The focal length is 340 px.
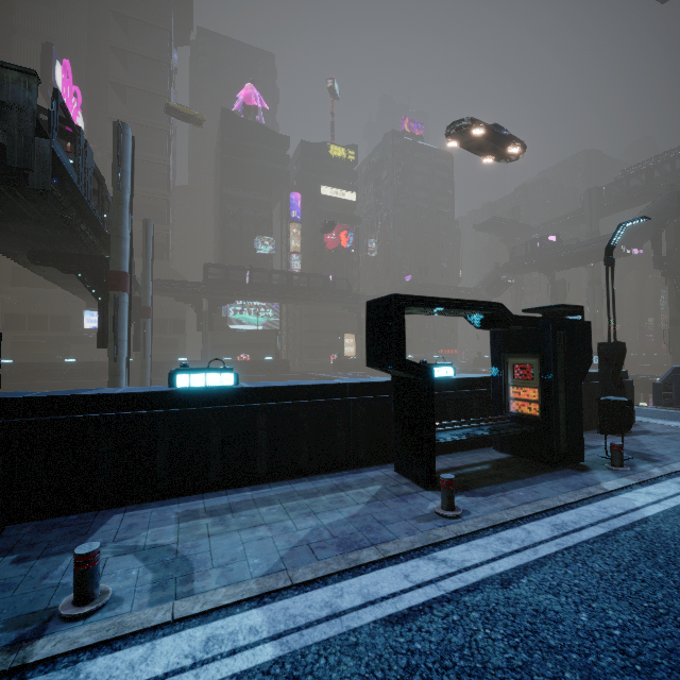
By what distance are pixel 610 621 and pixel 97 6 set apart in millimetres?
87300

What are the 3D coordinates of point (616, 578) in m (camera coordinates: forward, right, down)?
(4.03, 3.28, 2.83)

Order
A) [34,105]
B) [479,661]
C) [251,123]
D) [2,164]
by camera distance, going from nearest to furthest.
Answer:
[479,661] → [34,105] → [2,164] → [251,123]

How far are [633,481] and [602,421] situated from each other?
189 centimetres

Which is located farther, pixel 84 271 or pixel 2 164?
pixel 84 271

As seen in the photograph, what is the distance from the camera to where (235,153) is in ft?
193

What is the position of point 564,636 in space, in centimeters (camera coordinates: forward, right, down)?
(321, 212, 280)

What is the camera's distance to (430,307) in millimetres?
6859

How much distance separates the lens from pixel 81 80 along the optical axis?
53625 mm

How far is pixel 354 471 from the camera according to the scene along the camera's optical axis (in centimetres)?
779

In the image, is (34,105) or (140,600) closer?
(140,600)

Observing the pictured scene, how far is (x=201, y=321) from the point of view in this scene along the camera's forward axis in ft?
160

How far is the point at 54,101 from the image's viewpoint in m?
11.7

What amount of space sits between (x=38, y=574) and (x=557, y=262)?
62.7m

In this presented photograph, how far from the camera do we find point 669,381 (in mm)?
16609

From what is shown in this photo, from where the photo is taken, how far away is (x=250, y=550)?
4645mm

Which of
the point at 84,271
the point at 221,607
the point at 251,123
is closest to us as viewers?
the point at 221,607

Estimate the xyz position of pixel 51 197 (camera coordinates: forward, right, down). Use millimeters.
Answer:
(12102, -10267, -5086)

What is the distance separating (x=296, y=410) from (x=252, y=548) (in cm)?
305

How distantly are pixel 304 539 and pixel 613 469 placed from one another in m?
7.25

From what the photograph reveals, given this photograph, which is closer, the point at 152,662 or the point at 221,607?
the point at 152,662

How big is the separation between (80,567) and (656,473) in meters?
10.4

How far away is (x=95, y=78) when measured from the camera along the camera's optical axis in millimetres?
54406
